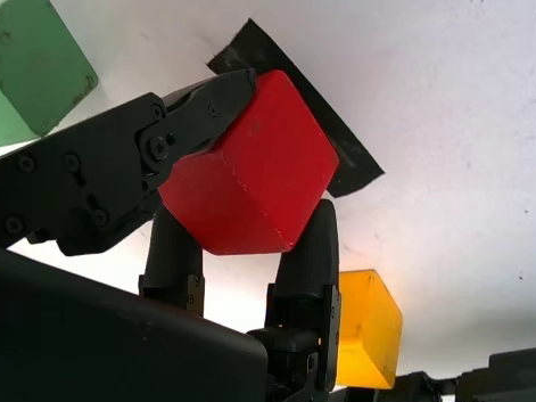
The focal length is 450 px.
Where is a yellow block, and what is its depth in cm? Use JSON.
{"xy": [371, 323], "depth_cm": 22.1}
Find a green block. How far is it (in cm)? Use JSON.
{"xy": [9, 71], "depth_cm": 17.0}
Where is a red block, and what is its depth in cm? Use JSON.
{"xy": [234, 211], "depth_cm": 13.5}
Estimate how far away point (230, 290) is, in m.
0.311
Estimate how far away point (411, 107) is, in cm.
16.3
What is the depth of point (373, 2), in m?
0.141
